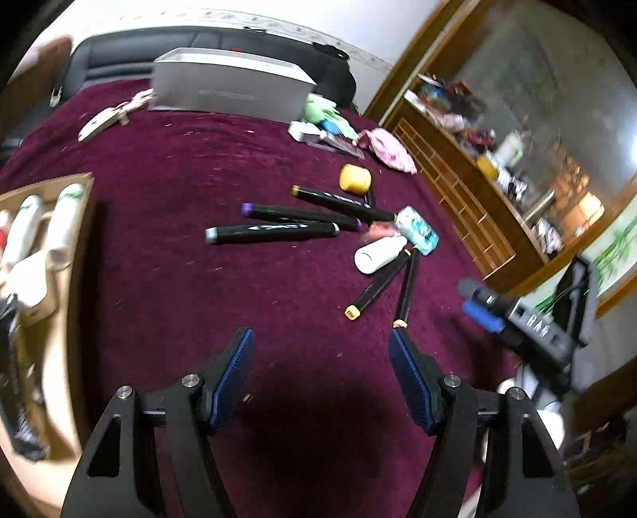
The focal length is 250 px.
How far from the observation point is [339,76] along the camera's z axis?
114.5cm

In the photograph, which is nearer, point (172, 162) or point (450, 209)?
point (172, 162)

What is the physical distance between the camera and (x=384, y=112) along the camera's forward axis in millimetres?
1403

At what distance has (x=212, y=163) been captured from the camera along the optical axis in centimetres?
27.2

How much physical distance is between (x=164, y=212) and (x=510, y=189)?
3.652 ft

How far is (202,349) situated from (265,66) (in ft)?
1.903

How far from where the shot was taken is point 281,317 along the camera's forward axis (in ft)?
0.679

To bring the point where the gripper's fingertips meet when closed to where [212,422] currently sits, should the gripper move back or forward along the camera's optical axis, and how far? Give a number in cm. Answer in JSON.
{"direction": "back", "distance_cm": 7.1}

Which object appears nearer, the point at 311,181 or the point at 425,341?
the point at 425,341

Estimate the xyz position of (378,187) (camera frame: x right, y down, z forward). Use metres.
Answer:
(0.106, -0.148, 0.413)

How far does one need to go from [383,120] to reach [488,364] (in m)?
1.639

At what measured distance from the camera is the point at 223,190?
0.840ft

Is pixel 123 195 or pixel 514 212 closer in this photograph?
pixel 123 195

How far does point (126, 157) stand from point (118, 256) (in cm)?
16.1

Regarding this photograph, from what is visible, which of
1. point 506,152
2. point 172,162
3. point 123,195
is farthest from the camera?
point 506,152

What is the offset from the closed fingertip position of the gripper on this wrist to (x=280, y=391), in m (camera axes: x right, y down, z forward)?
(-0.030, 0.059, 0.041)

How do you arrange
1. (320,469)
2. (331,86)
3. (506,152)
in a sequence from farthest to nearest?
(331,86) → (506,152) → (320,469)

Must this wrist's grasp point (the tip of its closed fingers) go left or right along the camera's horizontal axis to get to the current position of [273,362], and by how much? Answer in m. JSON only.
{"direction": "left", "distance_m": 0.036}

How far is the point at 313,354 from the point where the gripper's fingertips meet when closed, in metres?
0.079

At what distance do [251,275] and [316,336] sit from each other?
79 millimetres

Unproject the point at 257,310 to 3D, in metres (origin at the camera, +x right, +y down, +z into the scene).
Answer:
(-0.053, 0.034, 0.201)

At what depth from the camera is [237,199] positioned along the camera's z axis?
0.849ft

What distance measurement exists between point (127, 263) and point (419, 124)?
53.20 inches

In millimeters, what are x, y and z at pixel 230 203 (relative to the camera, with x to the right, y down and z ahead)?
(-98, -73, 250)

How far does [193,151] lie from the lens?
0.270m

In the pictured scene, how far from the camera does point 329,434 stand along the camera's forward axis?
6.50 inches

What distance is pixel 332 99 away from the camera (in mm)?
1219
